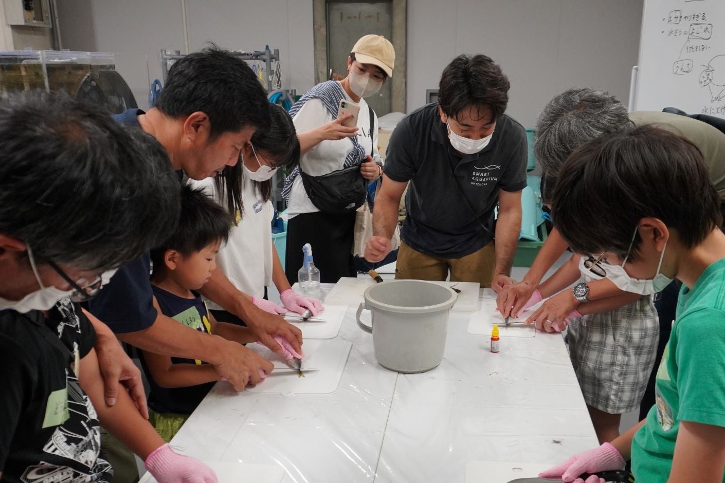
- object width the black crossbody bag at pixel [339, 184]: 0.27 m
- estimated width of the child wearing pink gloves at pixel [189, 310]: 0.35 m
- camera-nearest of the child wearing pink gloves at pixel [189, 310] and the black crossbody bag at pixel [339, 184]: The child wearing pink gloves
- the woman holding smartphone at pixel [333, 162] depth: 2.86 m
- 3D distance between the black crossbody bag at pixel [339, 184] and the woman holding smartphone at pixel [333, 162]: 0.09 m
